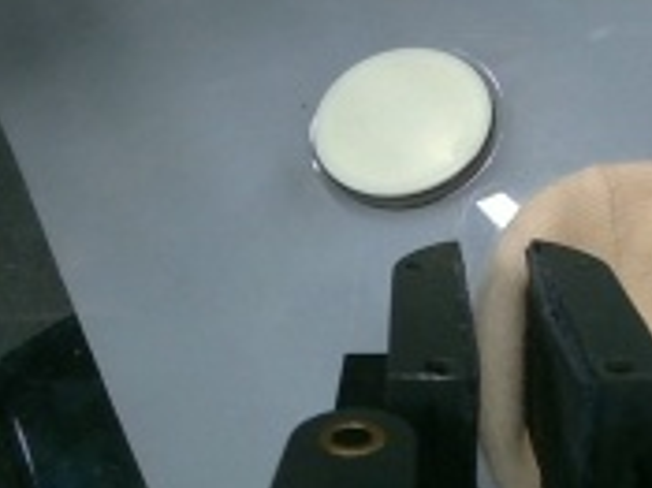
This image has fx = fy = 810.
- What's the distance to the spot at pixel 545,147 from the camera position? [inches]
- 6 inches
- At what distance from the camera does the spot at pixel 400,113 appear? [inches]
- 6 inches
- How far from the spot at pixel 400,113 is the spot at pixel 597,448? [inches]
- 4 inches
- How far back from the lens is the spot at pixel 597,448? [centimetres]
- 7 centimetres
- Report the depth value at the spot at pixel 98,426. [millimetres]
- 145 millimetres
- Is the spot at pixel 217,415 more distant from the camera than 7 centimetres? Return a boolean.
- True
